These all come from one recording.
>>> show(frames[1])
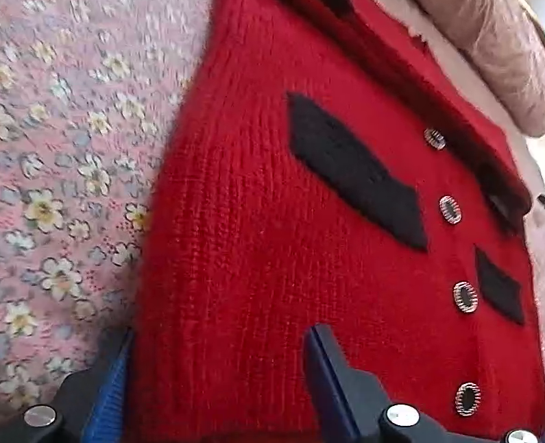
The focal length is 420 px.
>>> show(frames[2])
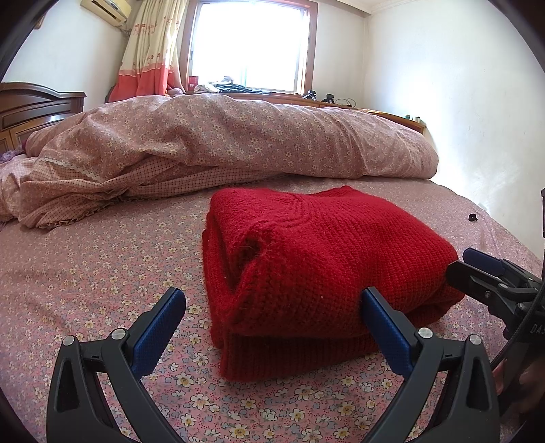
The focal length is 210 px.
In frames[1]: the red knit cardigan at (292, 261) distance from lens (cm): 16
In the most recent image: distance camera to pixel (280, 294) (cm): 8
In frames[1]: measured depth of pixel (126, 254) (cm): 12
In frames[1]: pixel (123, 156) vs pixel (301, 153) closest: pixel (123, 156)
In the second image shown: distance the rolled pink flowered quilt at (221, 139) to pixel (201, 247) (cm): 18
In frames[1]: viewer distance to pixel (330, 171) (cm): 19
